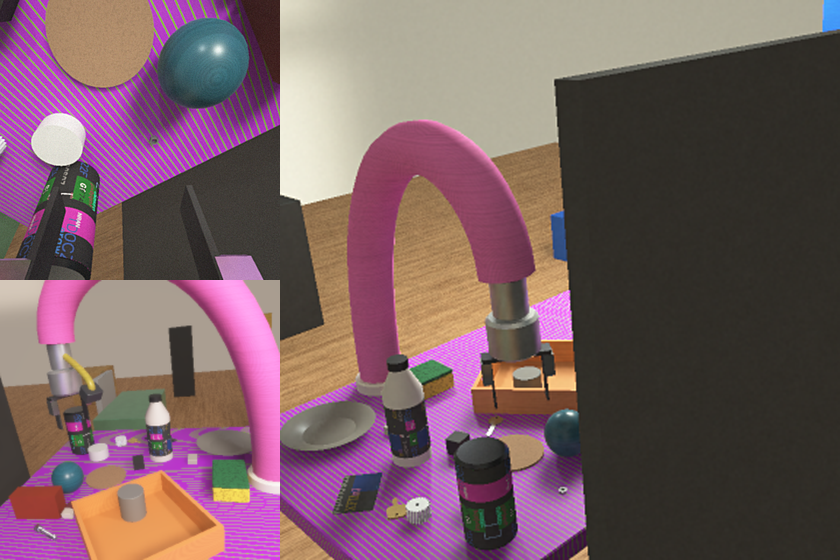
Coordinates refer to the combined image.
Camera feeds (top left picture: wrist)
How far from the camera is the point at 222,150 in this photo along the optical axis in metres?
0.257

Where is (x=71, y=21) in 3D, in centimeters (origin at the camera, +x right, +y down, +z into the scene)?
(-5.6, -9.8, 15.8)

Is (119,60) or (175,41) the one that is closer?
(175,41)

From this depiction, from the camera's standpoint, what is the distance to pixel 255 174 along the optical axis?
1.600 ft

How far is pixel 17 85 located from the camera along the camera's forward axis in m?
0.184

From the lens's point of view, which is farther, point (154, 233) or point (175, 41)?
point (154, 233)

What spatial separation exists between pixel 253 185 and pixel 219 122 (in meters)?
0.317

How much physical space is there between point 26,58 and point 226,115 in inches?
8.40

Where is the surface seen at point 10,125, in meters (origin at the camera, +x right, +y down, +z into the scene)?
(-0.144, -0.017, 0.207)

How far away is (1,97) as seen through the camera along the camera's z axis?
0.621ft

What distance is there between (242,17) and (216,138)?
0.124 m

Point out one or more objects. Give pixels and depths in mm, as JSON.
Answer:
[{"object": "ball", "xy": [202, 63], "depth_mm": 130}, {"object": "nut", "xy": [154, 141], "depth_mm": 236}, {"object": "coaster", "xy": [100, 38], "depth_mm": 168}, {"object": "can", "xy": [76, 221], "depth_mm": 176}, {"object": "cylinder", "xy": [59, 139], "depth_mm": 194}]

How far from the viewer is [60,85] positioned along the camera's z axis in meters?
0.190

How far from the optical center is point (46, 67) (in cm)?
17.9

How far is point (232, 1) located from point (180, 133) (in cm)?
12.9

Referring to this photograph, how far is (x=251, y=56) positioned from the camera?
19.5 centimetres

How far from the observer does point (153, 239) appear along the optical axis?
50.7cm
